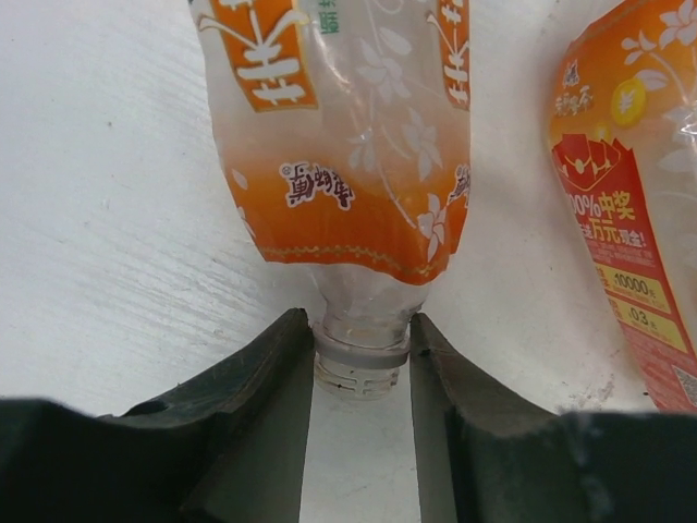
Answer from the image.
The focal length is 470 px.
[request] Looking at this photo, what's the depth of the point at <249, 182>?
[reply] Depth: 10.8 cm.
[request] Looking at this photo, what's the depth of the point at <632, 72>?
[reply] Depth: 10.6 cm.
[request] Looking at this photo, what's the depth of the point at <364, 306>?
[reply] Depth: 12.4 cm.
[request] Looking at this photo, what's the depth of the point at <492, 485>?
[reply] Depth: 5.0 cm.
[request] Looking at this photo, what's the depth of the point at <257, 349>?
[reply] Depth: 10.9 cm.
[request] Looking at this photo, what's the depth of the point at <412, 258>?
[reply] Depth: 11.0 cm.
